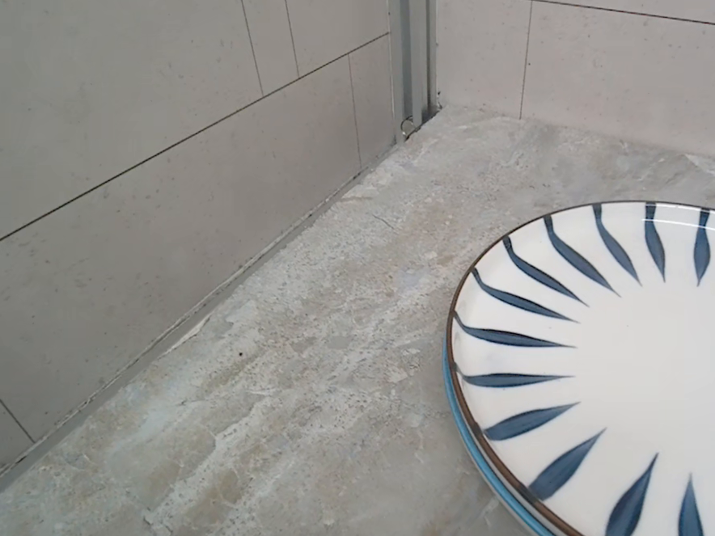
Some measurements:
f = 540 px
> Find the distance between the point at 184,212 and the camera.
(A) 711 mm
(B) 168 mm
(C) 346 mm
(C) 346 mm
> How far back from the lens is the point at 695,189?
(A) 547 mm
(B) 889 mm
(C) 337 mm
(C) 337 mm
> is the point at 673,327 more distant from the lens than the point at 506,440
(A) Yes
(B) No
(A) Yes
